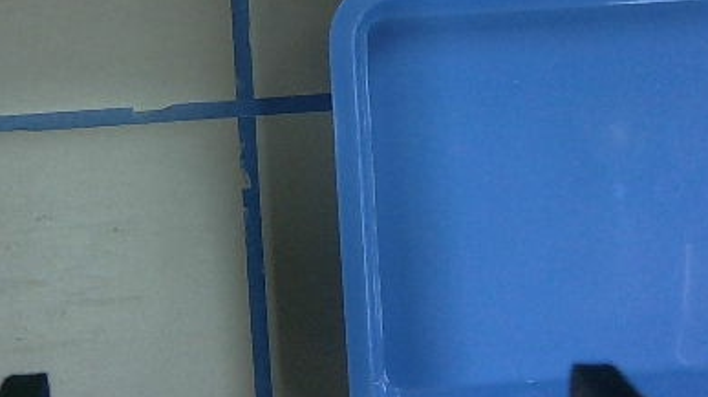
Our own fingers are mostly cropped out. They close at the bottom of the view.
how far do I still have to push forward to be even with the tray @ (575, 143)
The tray: 13.0 inches.
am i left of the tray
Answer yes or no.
yes
